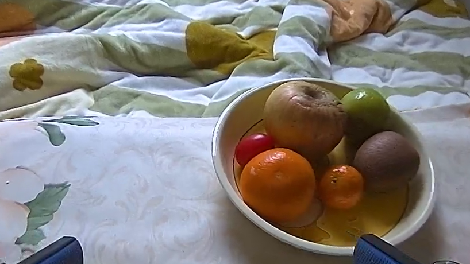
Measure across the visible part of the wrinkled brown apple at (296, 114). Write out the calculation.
Physical size ≈ 7.1 cm
Endpoints: (266, 99), (342, 138)
Size in the image = √((342 - 266)² + (138 - 99)²) = 85 px
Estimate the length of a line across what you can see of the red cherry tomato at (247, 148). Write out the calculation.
Physical size ≈ 3.4 cm
Endpoints: (234, 157), (269, 136)
Size in the image = √((269 - 234)² + (157 - 136)²) = 41 px
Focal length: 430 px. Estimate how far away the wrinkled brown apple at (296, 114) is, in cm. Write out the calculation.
Distance = focal length × physical size / size in the image = 430 × 7.1 / 85 = 35.9 cm
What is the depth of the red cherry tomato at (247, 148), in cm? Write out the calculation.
Distance = focal length × physical size / size in the image = 430 × 3.4 / 41 = 35.7 cm
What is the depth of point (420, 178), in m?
0.345
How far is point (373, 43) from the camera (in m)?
0.882
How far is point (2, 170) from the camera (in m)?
0.358
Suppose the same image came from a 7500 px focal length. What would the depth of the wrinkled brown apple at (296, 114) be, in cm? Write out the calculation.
Distance = focal length × physical size / size in the image = 7500 × 7.1 / 85 = 626.5 cm
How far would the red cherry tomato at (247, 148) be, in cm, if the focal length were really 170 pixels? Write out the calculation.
Distance = focal length × physical size / size in the image = 170 × 3.4 / 41 = 14.1 cm
